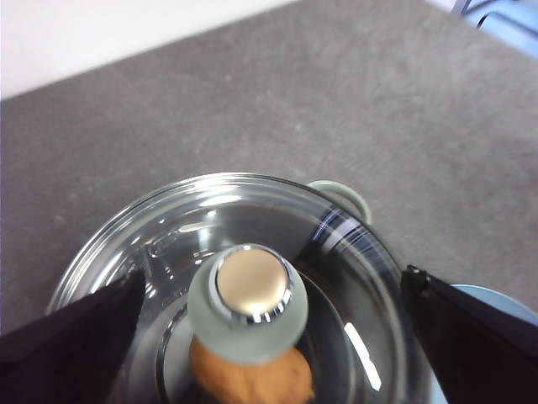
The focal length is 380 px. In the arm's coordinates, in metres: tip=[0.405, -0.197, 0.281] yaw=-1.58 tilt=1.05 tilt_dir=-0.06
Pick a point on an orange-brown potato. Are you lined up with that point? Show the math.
Orange-brown potato: at (281, 380)
Going straight down, the gripper lands at: (259, 367)
Offset right in the image ≈ 0.018 m
Offset up in the image ≈ 0.009 m, after correcting for the viewing angle (in raw pixels, the point is below the landing spot)
Image right, in the arm's axes = (cos(yaw), sin(yaw)) = (cos(-1.58), sin(-1.58)) = (-0.009, -1.000)
Image up, in the arm's axes = (-sin(yaw), cos(yaw)) = (1.000, -0.009)
Move = offset right × image right + offset up × image up = 0.018 × (-0.009, -1.000) + 0.009 × (1.000, -0.009) = (0.009, -0.018) m
Target = tip + move = (0.405, -0.197) + (0.009, -0.018) = (0.414, -0.215) m
Length of the move = √(0.009² + (-0.018)²) = 0.02012 m
Lined up (within 0.02 m)? 0.02012 ≥ 0.02, so no
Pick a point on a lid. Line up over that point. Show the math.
Lid: at (357, 345)
Going straight down, the gripper lands at: (259, 367)
Offset right in the image ≈ 0.085 m
Offset up in the image ≈ 0.046 m
Image right, in the arm's axes = (cos(yaw), sin(yaw)) = (cos(-1.58), sin(-1.58)) = (-0.009, -1.000)
Image up, in the arm's axes = (-sin(yaw), cos(yaw)) = (1.000, -0.009)
Move = offset right × image right + offset up × image up = 0.085 × (-0.009, -1.000) + 0.046 × (1.000, -0.009) = (0.045, -0.085) m
Target = tip + move = (0.405, -0.197) + (0.045, -0.085) = (0.450, -0.282) m
Length of the move = √(0.045² + (-0.085)²) = 0.096 m
Lined up before moving (within 0.02 m)? 0.096 ≥ 0.02, so no
